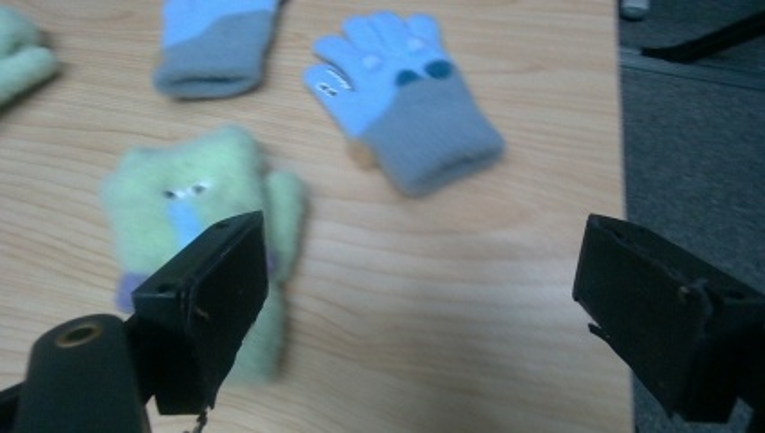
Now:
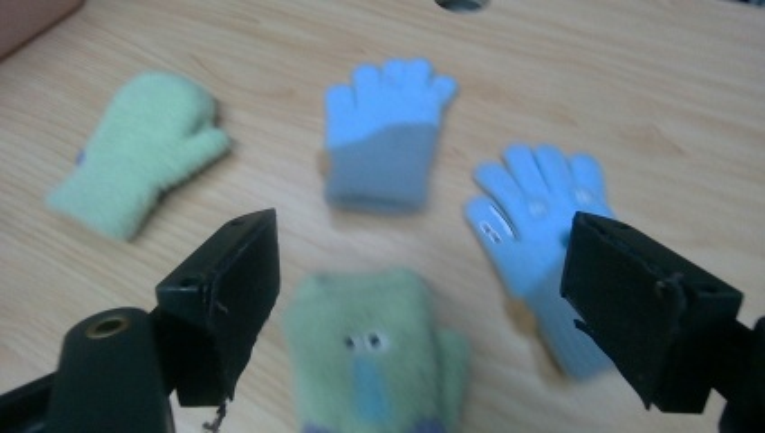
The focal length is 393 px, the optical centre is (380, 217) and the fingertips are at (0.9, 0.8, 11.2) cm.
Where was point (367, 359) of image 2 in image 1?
[187, 202]
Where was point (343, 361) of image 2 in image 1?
[162, 209]
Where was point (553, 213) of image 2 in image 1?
[388, 63]
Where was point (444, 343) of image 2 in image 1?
[273, 185]
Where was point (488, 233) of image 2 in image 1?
[324, 90]
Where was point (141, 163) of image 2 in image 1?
out of view
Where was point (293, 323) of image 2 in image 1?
[109, 190]
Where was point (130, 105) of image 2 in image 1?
out of view
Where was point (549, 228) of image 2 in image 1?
[385, 75]
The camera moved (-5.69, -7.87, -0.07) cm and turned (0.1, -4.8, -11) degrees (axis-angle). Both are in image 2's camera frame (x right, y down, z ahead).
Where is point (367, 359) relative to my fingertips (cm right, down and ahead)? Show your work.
In image 1: (187, 202)
Lens distortion: small
Corrected for the turn = (187, 202) rotated by (-0.1, 4.8, 11) degrees = (232, 171)
Shift in y = 171 - 359 = -188 px
Pixels from centre = 171 - 217 = -46 px
Depth = (focal length * move down - pixels from centre * move ahead) / shift = (393 * (-7.87) - (-46) * (-0.07)) / (-188) = (-3092.91 - 3.22) / (-188) = -3096.13 / (-188) = 16.5 cm
Right of the camera = (x - centre x) * depth / focal length = (367 - 380) * 16.5 / 393 = -0.5 cm
Down from the camera = (y - centre y) * depth / focal length = (359 - 217) * 16.5 / 393 = 6.0 cm
From the fingertips = (right, down, depth) - fingertips = (-0.5, 6.0, 16.5) - (0.9, 0.8, 11.2) = (-1.4, 5.2, 5.3) cm
Between the fingers? no
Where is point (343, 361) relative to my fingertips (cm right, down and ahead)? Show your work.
In image 1: (162, 209)
Lens distortion: small
Corrected for the turn = (162, 209) rotated by (-0.1, 4.8, 11) degrees = (208, 173)
Shift in y = 173 - 361 = -188 px
Pixels from centre = 173 - 217 = -44 px
Depth = (focal length * move down - pixels from centre * move ahead) / shift = (393 * (-7.87) - (-44) * (-0.07)) / (-188) = (-3092.91 - 3.08) / (-188) = -3095.99 / (-188) = 16.5 cm
Right of the camera = (x - centre x) * depth / focal length = (343 - 380) * 16.5 / 393 = -1.6 cm
Down from the camera = (y - centre y) * depth / focal length = (361 - 217) * 16.5 / 393 = 6.0 cm
From the fingertips = (right, down, depth) - fingertips = (-1.6, 6.0, 16.5) - (0.9, 0.8, 11.2) = (-2.5, 5.2, 5.3) cm
Between the fingers? no
